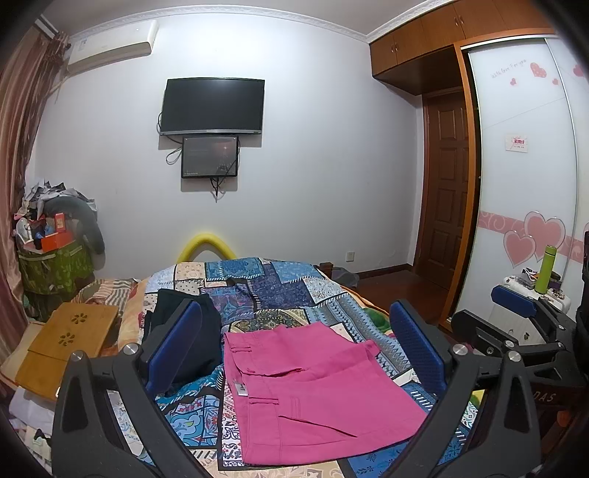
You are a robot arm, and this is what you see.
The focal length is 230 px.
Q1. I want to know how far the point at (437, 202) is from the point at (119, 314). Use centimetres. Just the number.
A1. 262

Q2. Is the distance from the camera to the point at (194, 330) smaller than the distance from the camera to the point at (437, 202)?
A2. Yes.

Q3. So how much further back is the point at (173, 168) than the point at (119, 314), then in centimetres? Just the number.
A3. 74

